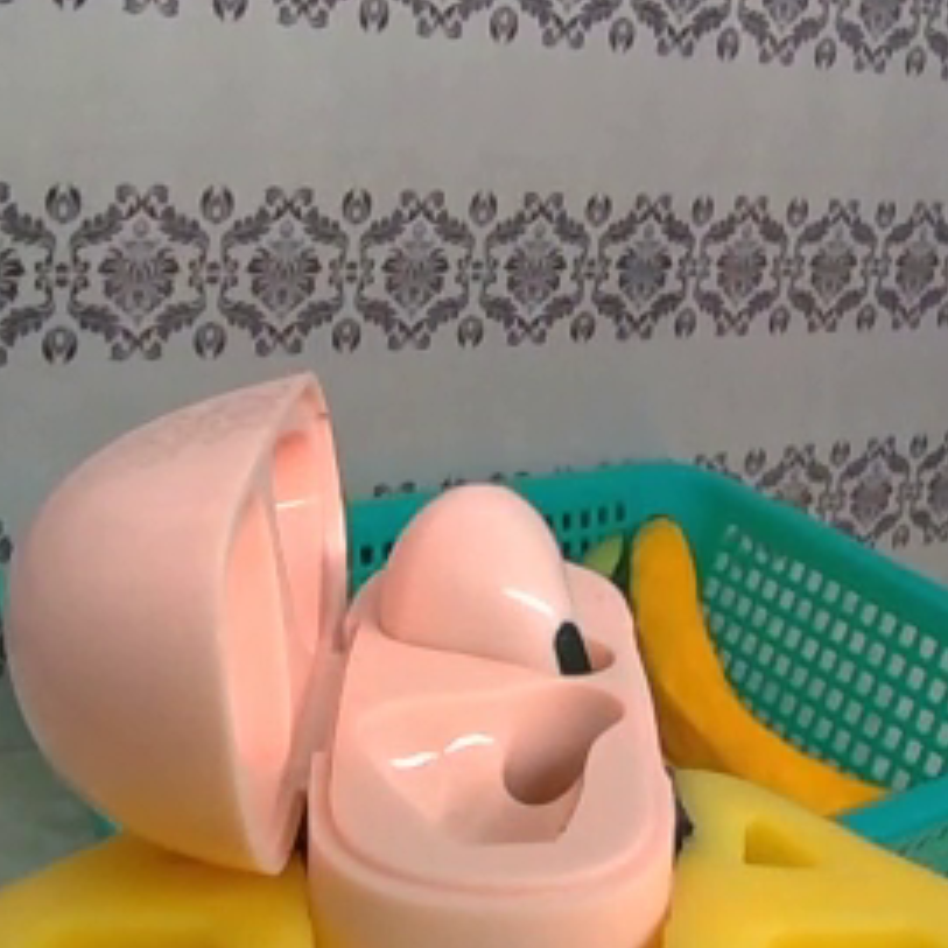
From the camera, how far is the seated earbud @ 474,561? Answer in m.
0.09 meters.
